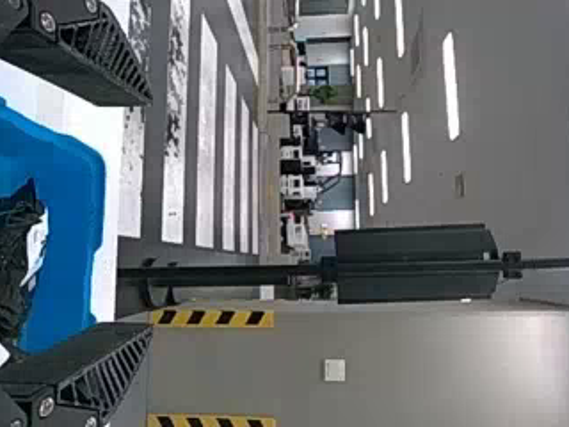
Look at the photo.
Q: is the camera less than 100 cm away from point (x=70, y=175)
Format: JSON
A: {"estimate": true}
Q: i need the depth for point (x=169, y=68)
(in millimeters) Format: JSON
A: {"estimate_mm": 2865}
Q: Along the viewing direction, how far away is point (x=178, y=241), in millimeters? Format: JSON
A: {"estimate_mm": 3014}
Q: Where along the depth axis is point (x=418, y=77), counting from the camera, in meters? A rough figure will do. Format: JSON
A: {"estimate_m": 5.76}
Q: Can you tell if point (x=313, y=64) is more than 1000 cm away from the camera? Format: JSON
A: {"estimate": false}
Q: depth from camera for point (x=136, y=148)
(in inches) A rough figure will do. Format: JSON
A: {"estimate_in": 92}
